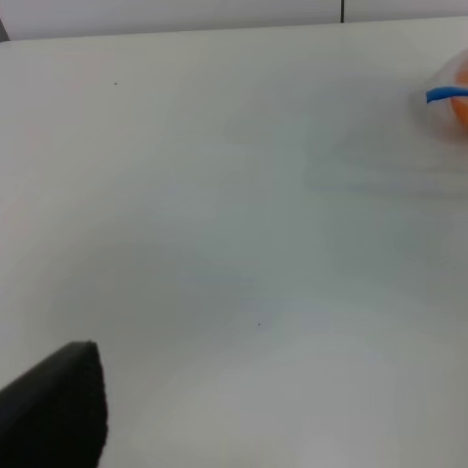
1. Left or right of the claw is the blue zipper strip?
Right.
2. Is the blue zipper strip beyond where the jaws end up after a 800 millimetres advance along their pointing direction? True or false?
False.
